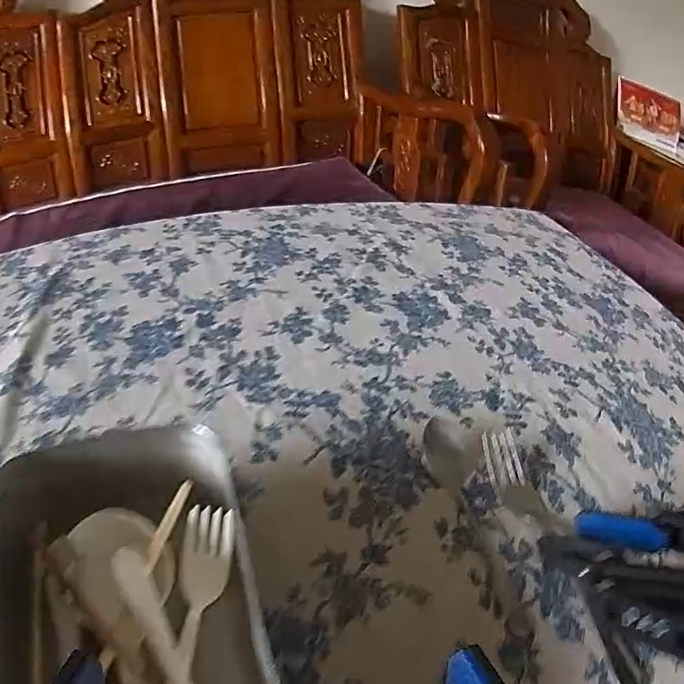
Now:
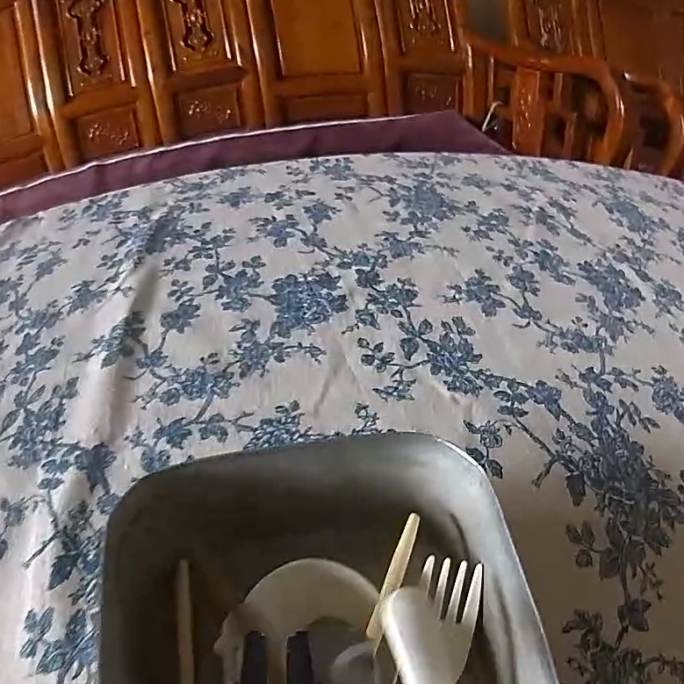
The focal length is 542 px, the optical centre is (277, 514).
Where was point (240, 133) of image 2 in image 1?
[145, 184]
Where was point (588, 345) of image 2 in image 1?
[379, 360]
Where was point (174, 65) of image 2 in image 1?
[89, 119]
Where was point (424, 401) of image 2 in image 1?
[226, 410]
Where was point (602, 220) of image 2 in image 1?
[434, 254]
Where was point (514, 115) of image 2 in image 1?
[395, 159]
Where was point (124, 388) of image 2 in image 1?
[13, 411]
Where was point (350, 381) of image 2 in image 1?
[174, 399]
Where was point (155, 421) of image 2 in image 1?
[33, 433]
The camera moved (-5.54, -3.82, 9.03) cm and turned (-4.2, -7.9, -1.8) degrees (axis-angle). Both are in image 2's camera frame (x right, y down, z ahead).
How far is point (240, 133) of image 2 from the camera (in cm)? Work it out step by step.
Match in image 1: (145, 184)
Lens distortion: too large to triangulate
Depth by eye ≈ 88.5 cm
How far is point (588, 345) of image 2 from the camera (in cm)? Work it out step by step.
Match in image 1: (379, 360)
Lens distortion: too large to triangulate
Depth by eye ≈ 27.6 cm
